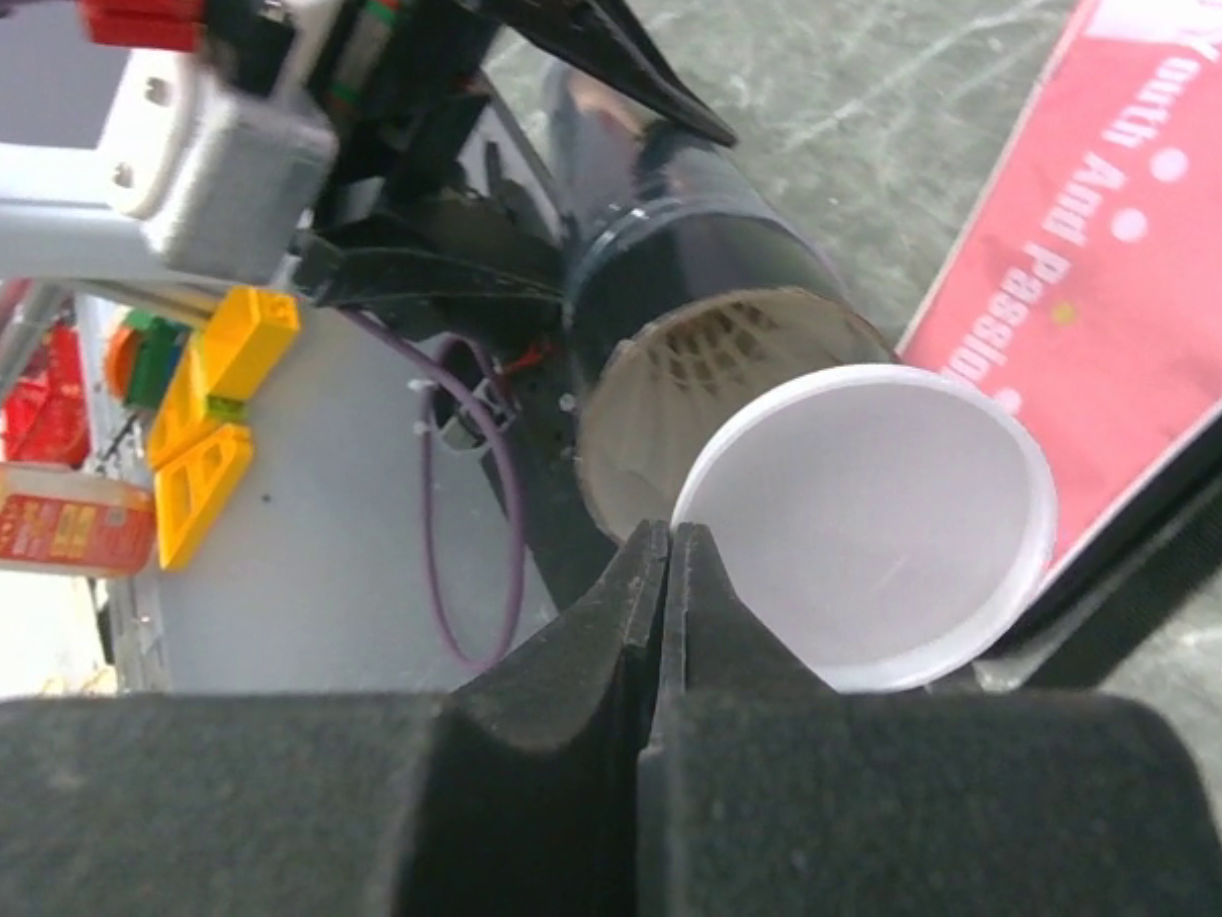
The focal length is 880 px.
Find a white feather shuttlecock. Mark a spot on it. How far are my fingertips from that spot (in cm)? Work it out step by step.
Where the fingertips would meet: at (671, 537), depth ~ 14.9 cm
White feather shuttlecock: at (757, 339), depth ~ 16.4 cm
Ahead = object depth - fingertip depth = 16.4 - 14.9 = 1.5 cm
Right of the fingertips ~ 1.5 cm
Down from the fingertips ~ -3.5 cm
Distance = sqrt(ahead**2 + right**2 + down**2) = sqrt(1.5**2 + 1.5**2 + (-3.5)**2) = 4.1 cm
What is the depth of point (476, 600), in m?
0.505
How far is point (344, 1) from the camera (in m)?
0.213
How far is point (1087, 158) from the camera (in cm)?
33.3
